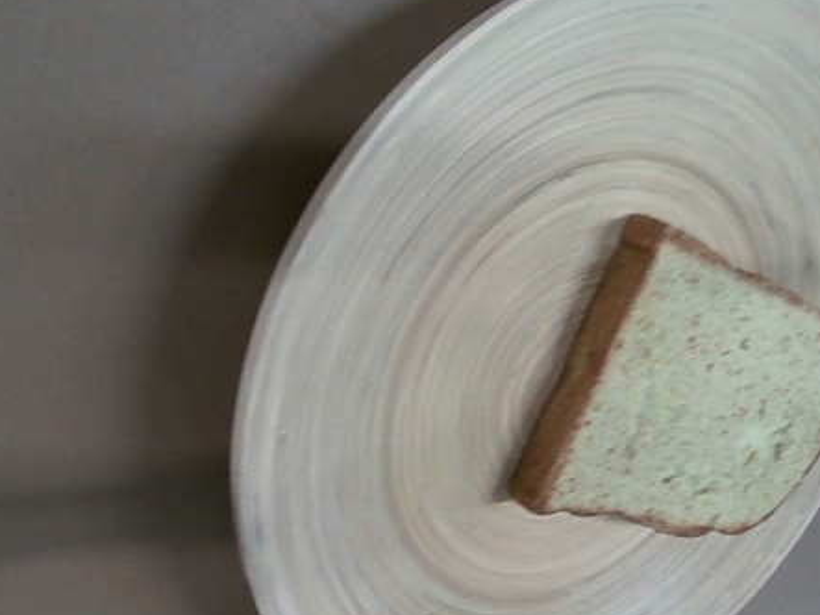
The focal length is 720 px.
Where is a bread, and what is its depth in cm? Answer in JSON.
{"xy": [702, 393], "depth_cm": 28.7}
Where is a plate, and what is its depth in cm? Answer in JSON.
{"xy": [706, 97], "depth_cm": 24.2}
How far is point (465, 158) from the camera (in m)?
0.20
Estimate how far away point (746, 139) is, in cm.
26.2
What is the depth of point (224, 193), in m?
0.20
